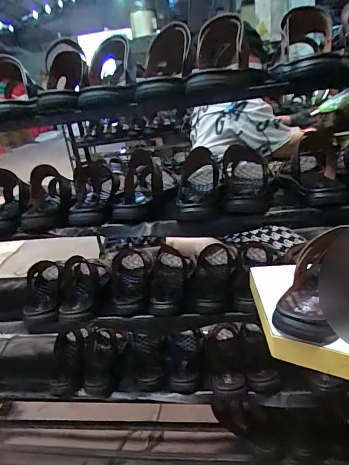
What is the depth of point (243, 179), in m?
0.751
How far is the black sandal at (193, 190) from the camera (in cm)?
79.5
